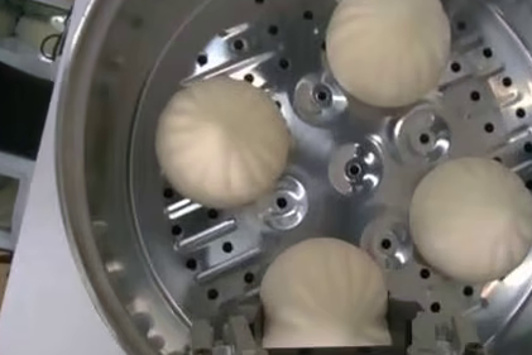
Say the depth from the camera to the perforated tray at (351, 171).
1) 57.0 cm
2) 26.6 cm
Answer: 2
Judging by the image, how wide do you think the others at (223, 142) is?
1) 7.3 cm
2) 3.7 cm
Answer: 1
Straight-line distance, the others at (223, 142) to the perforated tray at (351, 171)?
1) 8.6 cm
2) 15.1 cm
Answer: 1
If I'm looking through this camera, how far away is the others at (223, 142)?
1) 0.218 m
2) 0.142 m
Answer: 1
